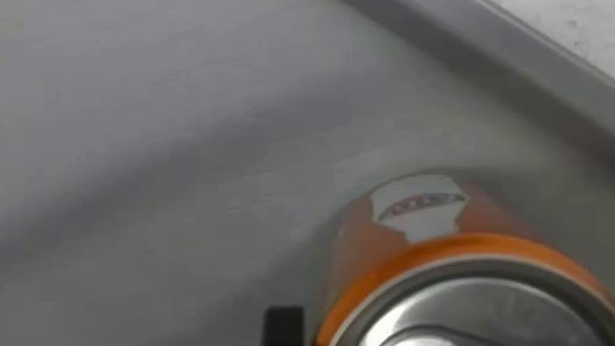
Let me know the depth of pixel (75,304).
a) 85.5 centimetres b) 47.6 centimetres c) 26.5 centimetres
c

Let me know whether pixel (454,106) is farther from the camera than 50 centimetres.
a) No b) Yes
a

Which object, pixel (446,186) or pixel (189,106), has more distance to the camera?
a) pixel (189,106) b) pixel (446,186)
a

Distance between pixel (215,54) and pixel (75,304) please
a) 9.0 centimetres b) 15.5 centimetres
a

